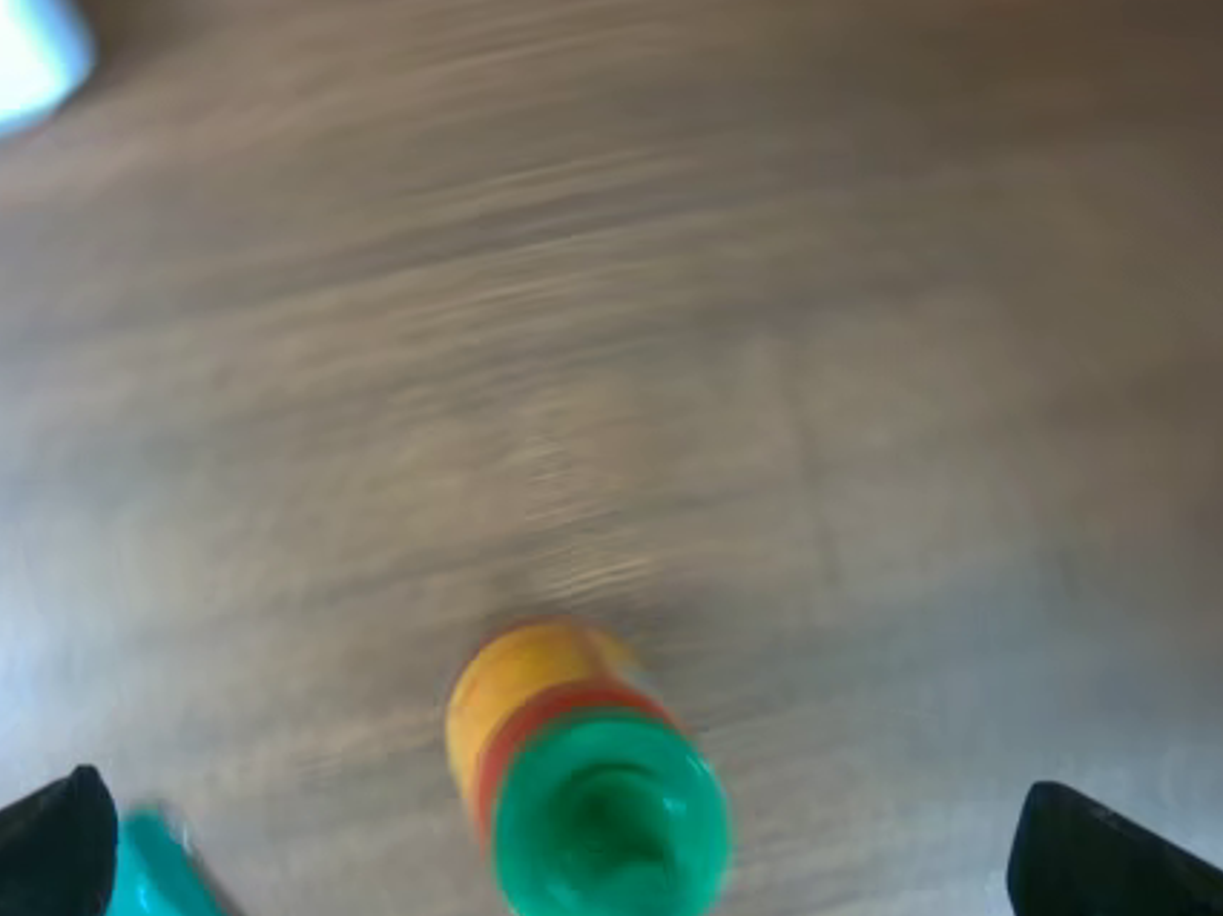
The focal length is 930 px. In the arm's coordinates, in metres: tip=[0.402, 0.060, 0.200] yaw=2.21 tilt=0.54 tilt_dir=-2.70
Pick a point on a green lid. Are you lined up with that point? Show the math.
Green lid: pixel (612, 831)
Going straight down, the gripper lands at: (491, 665)
Error right in the image ≈ 0.017 m
Error up in the image ≈ -0.018 m
Image right, in the arm's axes = (cos(yaw), sin(yaw)) = (cos(2.21), sin(2.21)) = (-0.597, 0.803)
Image up, in the arm's axes = (-sin(yaw), cos(yaw)) = (-0.803, -0.597)
Move = error right × image right + error up × image up = 0.017 × (-0.597, 0.803) + (-0.018) × (-0.803, -0.597) = (0.004, 0.024) m
Goal = tip + move = (0.402, 0.060) + (0.004, 0.024) = (0.406, 0.084) m
Distance to move = √(0.004² + 0.024²) = 0.024 m
Lined up (within 0.02 m)? 0.024 ≥ 0.02, so no
